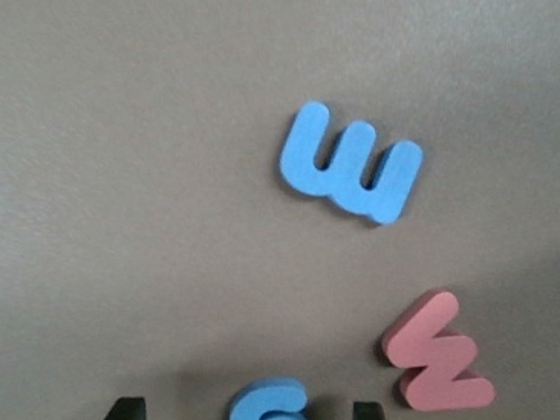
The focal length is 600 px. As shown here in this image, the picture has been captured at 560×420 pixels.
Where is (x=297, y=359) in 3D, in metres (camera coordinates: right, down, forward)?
(0.005, 0.043, 0.170)

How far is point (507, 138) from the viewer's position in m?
0.169

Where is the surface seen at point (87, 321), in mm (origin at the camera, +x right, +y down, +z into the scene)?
(-54, 32, 167)

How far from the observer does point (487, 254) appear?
0.171 metres

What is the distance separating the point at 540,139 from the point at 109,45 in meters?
0.124

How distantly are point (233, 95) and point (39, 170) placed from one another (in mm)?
57

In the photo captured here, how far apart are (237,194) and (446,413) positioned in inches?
3.50

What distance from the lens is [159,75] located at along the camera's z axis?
16.4cm

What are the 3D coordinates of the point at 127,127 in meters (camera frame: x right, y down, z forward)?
(-0.042, -0.023, 0.164)

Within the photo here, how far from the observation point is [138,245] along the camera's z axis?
0.545 ft

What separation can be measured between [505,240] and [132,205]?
0.107 m

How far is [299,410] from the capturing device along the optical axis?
17.1 centimetres

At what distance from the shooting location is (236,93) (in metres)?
0.165

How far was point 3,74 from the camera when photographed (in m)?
0.162

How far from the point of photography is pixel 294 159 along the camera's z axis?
16.0 cm

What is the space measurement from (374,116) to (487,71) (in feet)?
0.115

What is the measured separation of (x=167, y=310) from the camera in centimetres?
16.8
